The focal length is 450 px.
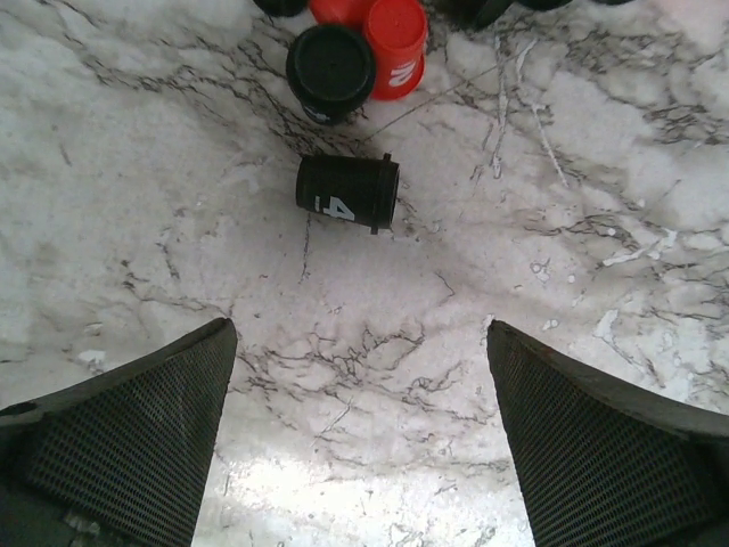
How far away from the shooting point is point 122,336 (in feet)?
0.671

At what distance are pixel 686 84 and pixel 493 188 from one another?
126mm

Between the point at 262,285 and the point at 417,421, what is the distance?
10.2 cm

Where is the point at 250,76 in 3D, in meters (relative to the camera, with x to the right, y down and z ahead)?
(-0.054, -0.094, 0.210)

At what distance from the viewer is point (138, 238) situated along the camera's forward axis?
205 millimetres

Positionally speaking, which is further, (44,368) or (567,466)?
(44,368)

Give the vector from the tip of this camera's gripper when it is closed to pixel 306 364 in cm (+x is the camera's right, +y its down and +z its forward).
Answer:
(-2.1, 2.5, 6.7)

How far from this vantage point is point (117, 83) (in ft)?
0.664

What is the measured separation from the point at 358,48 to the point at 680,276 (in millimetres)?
210

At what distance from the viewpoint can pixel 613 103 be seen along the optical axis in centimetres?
23.6

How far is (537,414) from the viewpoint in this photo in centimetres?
10.6

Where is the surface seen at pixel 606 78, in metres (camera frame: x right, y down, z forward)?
(0.129, -0.105, 0.235)

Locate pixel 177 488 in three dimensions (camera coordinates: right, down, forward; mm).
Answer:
(-45, 51, 106)

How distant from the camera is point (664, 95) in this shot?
0.788ft

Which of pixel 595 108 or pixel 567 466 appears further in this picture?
pixel 595 108

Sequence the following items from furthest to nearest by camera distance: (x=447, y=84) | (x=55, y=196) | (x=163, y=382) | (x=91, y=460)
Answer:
1. (x=447, y=84)
2. (x=55, y=196)
3. (x=163, y=382)
4. (x=91, y=460)

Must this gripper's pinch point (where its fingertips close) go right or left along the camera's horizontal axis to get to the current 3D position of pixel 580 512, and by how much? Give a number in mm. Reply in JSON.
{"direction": "right", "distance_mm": 48}

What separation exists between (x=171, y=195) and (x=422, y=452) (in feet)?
0.574

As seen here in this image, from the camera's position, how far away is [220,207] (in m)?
0.209

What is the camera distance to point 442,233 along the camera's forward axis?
22.4 centimetres

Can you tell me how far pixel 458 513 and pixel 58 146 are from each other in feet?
0.858

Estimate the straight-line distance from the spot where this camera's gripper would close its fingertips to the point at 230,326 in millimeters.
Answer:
39

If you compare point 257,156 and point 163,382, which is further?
point 257,156

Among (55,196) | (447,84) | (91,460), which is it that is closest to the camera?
(91,460)

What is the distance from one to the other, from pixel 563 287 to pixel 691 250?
80 mm

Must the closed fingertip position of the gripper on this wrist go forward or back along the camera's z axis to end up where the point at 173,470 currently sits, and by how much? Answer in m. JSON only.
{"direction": "back", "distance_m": 0.045}

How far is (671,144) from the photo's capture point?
0.241m
